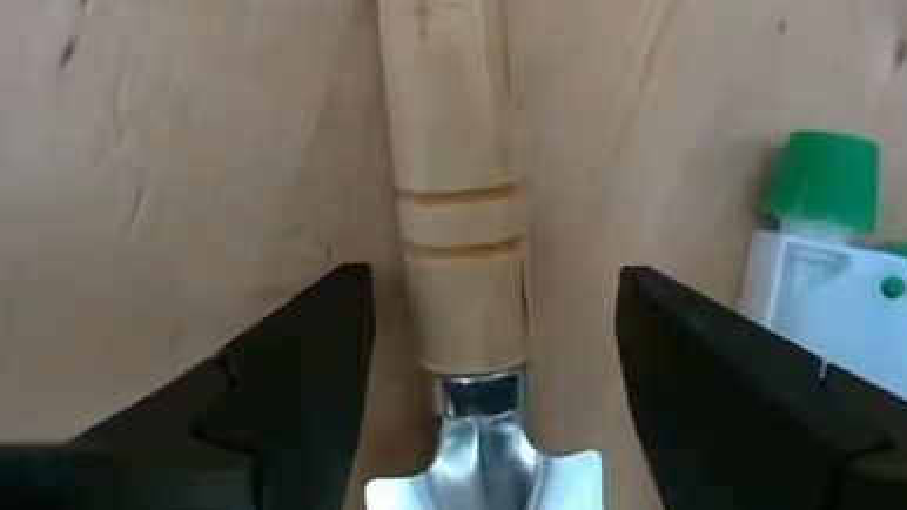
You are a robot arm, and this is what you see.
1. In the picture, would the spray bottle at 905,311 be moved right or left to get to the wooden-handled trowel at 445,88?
left
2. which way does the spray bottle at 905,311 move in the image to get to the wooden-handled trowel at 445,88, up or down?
up
